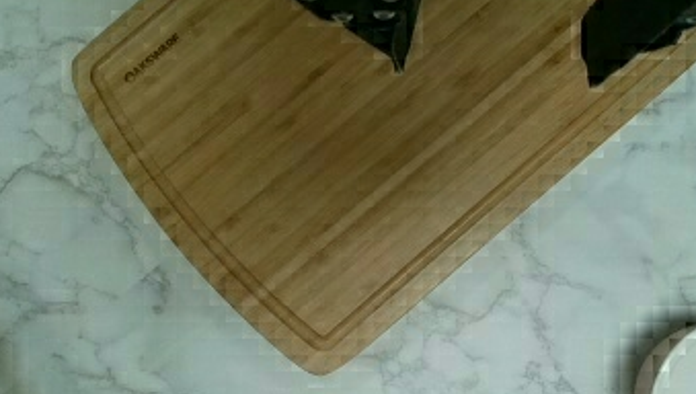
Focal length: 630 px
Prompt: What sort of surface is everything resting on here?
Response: A white marble-look countertop with grey veins

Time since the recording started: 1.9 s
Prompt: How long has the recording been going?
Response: 1.9 seconds

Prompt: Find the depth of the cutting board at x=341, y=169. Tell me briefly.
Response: From where the picture was taken, the cutting board at x=341, y=169 is about 44.3 centimetres away.

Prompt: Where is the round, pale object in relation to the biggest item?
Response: The round, pale object is to the right of the wooden cutting board, near the bottom corner of the view.

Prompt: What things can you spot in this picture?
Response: I can see a wooden cutting board, two black gripper fingers and part of a round, pale object.

